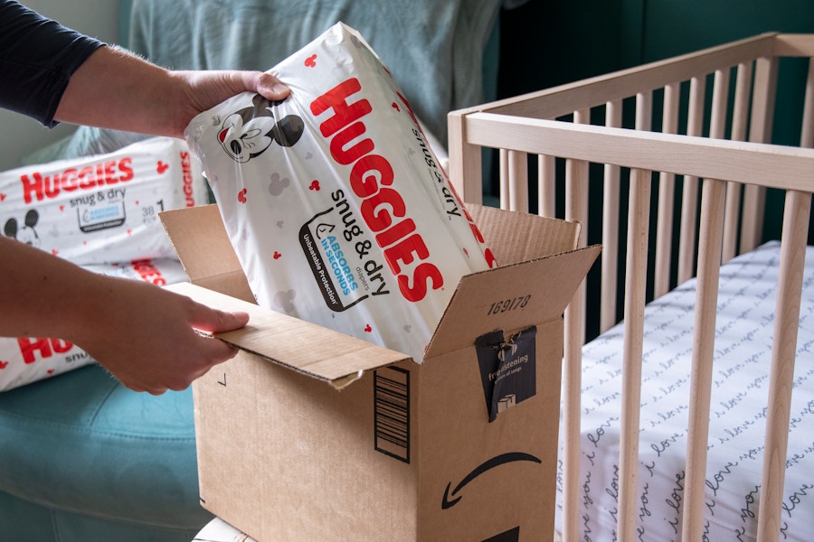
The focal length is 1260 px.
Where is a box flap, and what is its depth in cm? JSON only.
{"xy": [296, 341], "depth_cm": 124.4}
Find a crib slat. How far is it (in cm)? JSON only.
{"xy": [610, 228], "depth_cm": 186.6}
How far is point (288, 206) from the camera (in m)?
1.392
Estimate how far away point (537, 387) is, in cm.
134.7
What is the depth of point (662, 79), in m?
1.935
